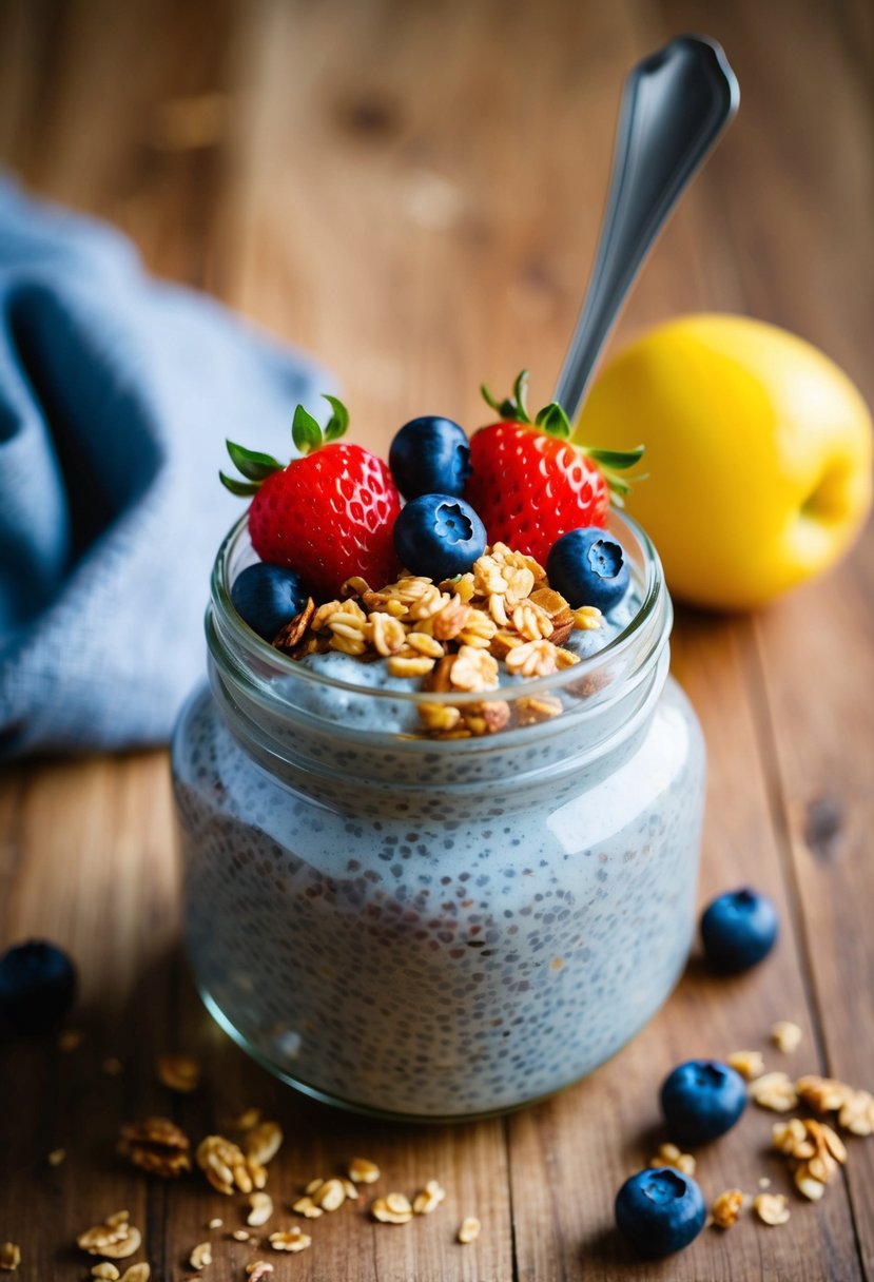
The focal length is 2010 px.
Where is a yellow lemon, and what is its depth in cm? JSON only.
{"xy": [736, 454], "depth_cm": 41.5}
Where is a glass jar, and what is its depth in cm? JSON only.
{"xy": [440, 870], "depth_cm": 30.7}
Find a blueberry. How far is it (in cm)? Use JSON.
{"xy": [439, 536], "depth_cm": 30.9}
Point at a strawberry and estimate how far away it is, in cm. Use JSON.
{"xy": [322, 506], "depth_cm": 31.8}
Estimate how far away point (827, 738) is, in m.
0.416
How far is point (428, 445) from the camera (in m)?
0.323
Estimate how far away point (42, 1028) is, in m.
0.357
